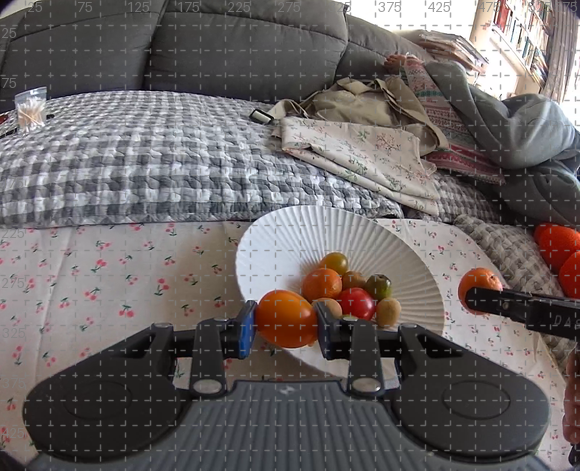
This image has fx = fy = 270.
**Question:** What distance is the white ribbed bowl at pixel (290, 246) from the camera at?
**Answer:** 11.2 in.

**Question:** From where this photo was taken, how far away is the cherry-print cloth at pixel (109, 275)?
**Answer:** 8.8 in.

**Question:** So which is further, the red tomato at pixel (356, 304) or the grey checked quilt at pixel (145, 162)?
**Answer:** The grey checked quilt.

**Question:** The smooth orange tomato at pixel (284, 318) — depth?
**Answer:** 5.2 in.

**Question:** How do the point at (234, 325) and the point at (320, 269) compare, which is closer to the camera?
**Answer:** The point at (234, 325).

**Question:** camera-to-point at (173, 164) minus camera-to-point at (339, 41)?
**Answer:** -14.8 in.

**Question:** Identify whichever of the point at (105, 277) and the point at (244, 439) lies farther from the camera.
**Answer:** The point at (105, 277).

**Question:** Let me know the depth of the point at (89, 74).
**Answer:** 19.3 in.

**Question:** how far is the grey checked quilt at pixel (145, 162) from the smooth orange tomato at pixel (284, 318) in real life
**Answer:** 10.7 in.

